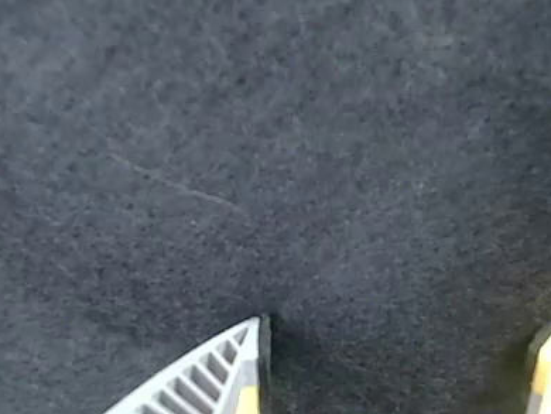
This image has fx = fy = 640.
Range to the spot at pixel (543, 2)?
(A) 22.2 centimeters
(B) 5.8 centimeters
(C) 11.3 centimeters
(C)
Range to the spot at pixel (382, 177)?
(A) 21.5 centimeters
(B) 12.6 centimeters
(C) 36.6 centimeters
(B)
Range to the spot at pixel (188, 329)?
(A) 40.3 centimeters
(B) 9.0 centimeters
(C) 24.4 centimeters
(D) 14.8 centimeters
(D)
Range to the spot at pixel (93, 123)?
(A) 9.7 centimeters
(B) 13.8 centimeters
(B)
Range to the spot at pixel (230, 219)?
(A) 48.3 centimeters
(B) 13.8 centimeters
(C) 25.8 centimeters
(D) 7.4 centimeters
(B)
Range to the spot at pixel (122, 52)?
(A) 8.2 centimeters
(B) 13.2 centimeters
(B)
